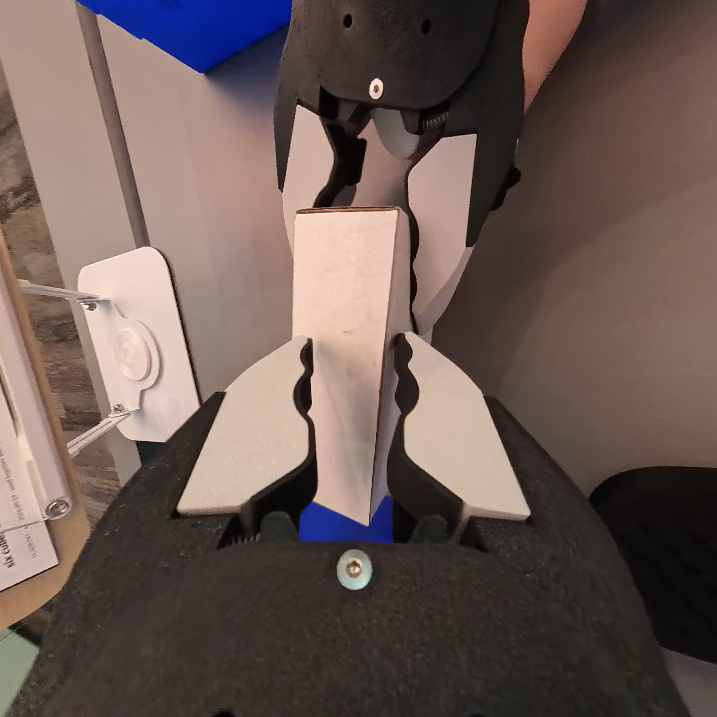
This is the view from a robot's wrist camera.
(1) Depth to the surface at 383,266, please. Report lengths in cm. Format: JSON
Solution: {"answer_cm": 12.7}
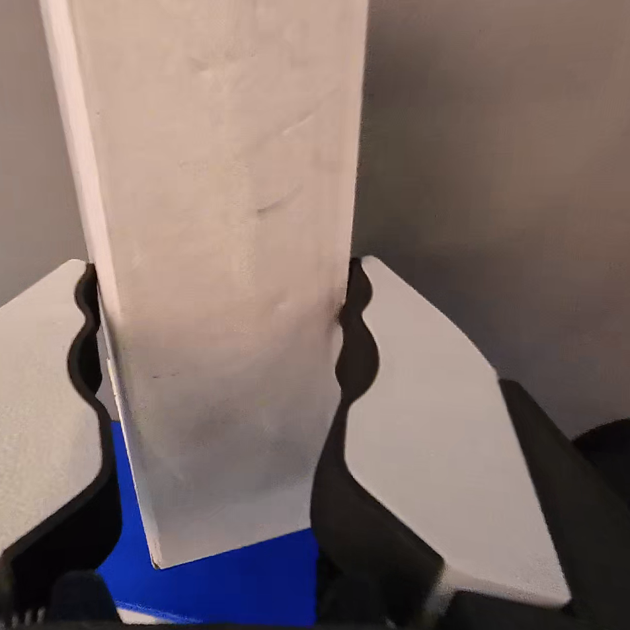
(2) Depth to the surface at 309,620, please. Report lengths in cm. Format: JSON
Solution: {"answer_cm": 17.6}
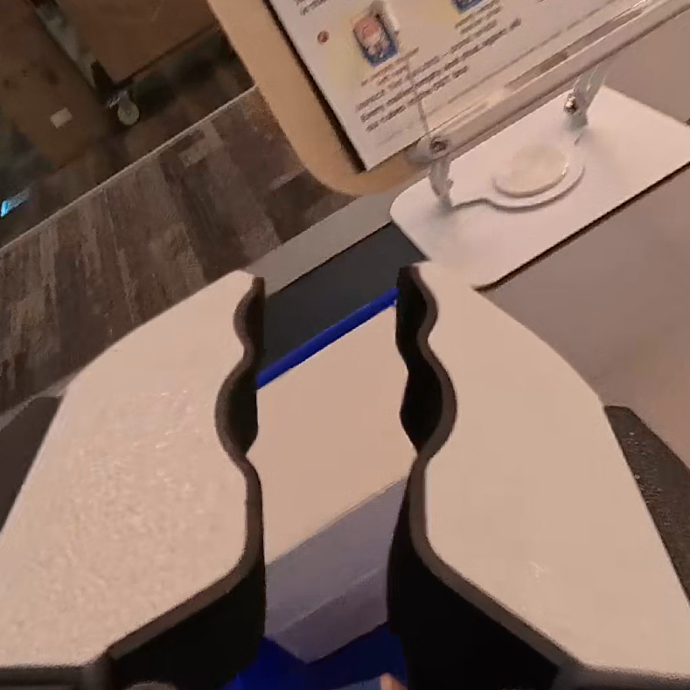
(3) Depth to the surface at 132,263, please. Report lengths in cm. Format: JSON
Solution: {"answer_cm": 231.8}
